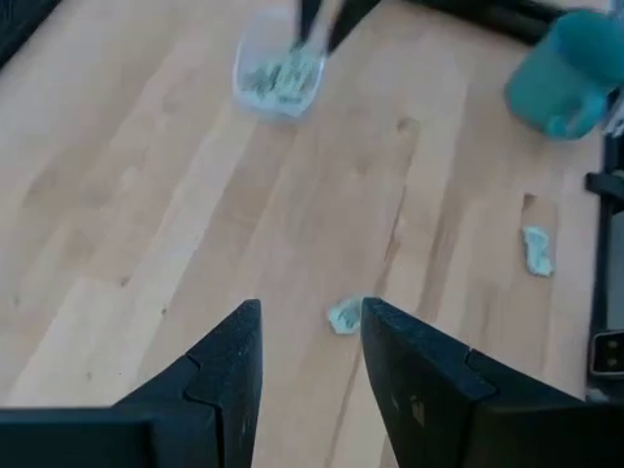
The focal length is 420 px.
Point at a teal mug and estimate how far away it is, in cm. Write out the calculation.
Location: (588, 56)
Opposite edges: (538, 44), (606, 100)
Size in pixels = √((606 - 538)² + (100 - 44)²) = 88 px
Physical size ≈ 9.9 cm
Depth = focal length × physical size / size in pixels = 420 × 9.9 / 88 = 47.2 cm
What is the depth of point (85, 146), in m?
0.457
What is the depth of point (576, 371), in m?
0.423
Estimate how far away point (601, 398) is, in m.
0.408
